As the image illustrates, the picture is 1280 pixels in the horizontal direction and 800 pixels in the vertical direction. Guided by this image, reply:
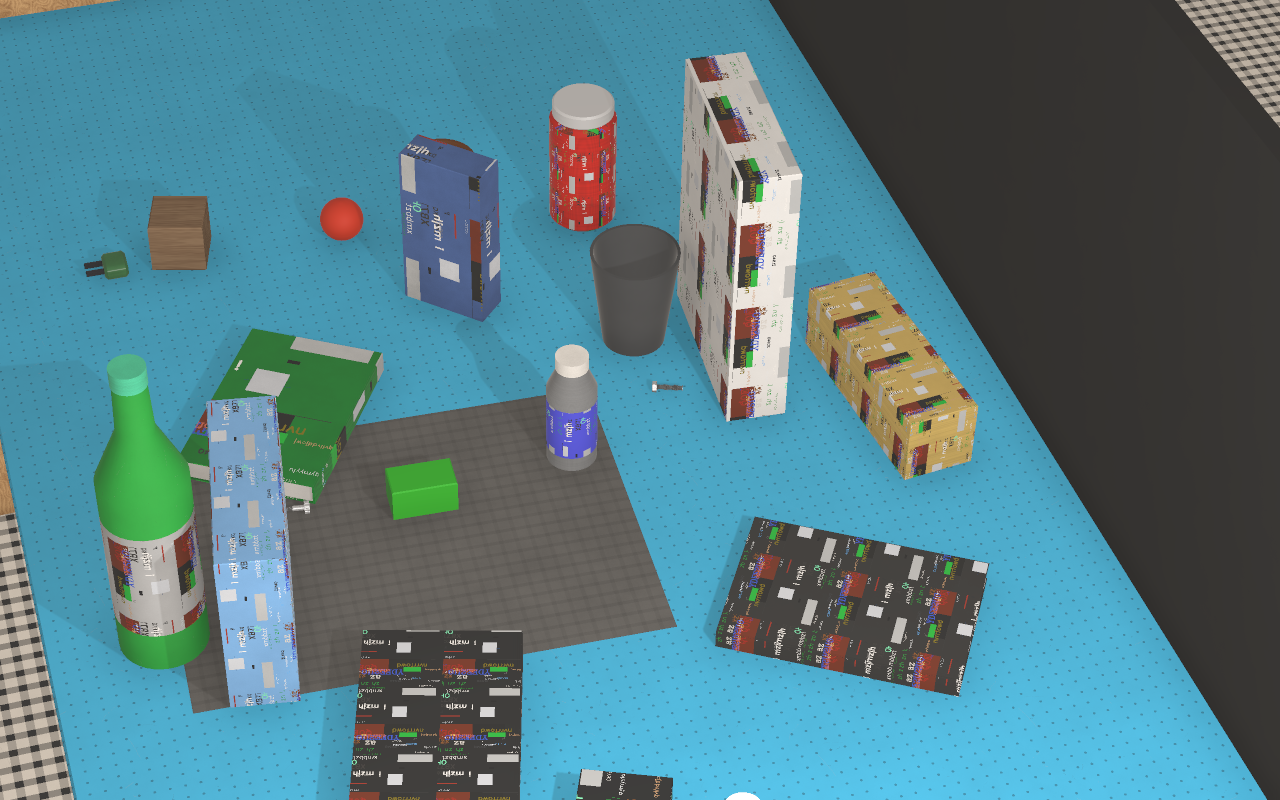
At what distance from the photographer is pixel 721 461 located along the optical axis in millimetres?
2468

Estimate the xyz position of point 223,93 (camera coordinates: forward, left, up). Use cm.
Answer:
(288.1, 44.1, 32.5)

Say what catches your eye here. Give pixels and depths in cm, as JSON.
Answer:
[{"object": "box", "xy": [737, 234], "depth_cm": 236.2}, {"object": "ball", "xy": [341, 219], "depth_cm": 266.8}]

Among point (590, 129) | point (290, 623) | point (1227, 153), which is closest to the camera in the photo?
point (1227, 153)

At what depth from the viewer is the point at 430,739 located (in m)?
2.173

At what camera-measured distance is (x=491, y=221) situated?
8.365ft

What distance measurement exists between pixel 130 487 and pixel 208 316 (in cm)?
49.4

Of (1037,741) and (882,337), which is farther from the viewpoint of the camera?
(882,337)

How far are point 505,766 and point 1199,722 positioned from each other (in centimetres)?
57.6

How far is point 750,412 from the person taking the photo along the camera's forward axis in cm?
250.7

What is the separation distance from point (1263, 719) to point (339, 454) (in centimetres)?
84.9

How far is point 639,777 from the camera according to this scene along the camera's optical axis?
2.150 meters

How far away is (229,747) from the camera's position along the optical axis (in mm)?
2204

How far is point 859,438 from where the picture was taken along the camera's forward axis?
8.186 feet

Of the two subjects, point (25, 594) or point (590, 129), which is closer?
point (590, 129)

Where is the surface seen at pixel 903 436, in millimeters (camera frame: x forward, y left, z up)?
(2430, -235, -33)

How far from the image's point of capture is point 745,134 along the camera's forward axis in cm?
237.6

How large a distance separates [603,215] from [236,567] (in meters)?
0.713
